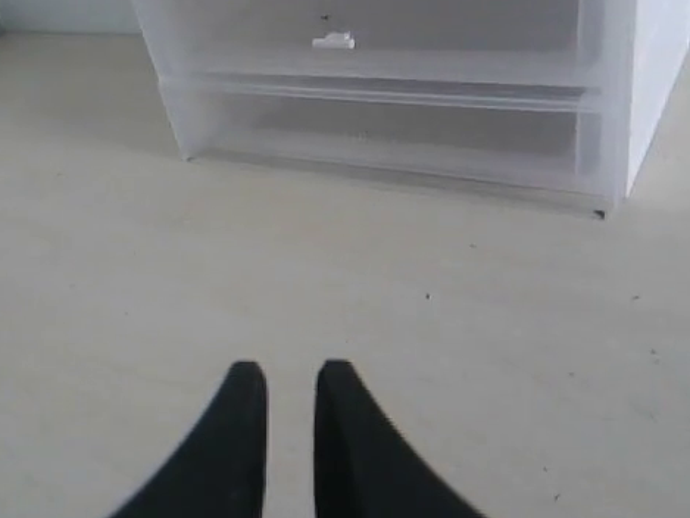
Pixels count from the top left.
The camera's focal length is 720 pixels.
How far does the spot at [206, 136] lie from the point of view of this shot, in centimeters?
Somewhere near 59.6 cm.
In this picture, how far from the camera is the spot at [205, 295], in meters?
0.449 m, roughly.
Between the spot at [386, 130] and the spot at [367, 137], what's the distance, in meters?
approx 0.019 m
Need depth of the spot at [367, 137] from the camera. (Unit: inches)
It's about 20.6 in away.
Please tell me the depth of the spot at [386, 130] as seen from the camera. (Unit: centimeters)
About 50.9 cm from the camera.
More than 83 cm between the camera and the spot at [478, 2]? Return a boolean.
False
